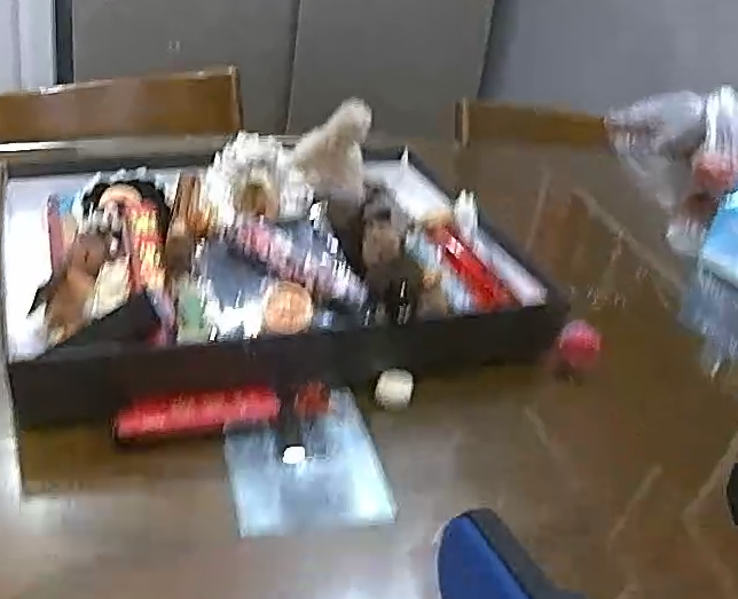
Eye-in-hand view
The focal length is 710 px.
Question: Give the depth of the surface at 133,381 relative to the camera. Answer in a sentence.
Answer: The depth of the surface at 133,381 is 301mm.

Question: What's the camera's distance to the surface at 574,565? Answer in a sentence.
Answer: The surface at 574,565 lies at roughly 304mm from the camera.

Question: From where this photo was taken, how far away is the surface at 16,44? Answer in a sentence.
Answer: The distance from the camera to the surface at 16,44 comes out to 1490mm.

